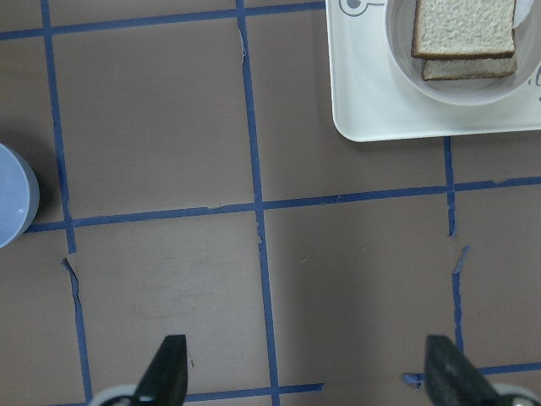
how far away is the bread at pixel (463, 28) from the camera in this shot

~0.440 meters

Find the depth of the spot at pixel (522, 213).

~0.486 meters

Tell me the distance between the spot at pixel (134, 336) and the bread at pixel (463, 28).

~0.539 meters

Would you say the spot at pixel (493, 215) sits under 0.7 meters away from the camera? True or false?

True

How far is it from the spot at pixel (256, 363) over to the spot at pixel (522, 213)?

~0.383 meters

